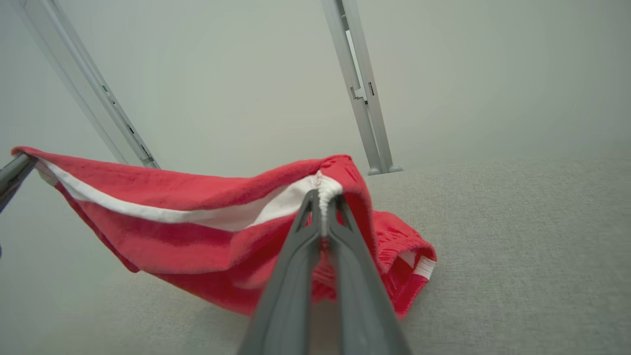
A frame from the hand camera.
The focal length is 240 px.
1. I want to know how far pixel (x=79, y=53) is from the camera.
89.8 cm
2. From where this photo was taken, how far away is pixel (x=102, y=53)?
92.4 cm
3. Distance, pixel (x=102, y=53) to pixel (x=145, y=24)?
28.7 cm
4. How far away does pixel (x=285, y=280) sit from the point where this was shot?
6.4 cm
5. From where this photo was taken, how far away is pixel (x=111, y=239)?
18.2 cm
